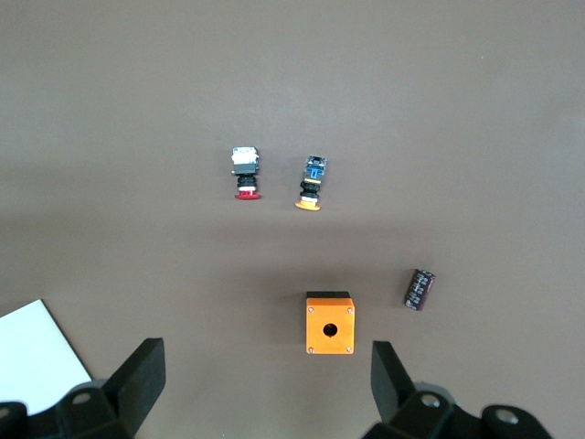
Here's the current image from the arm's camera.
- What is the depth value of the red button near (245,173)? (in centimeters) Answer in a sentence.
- Along the camera's viewing axis, the red button near (245,173) is 53.4 cm out.
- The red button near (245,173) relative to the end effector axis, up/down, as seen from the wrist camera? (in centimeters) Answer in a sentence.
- In gripper coordinates, the vertical delta from the gripper's pointing axis to the red button near (245,173) is 8.8 cm up.
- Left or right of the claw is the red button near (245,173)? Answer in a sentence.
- Horizontally, the red button near (245,173) is offset from the gripper to the left.
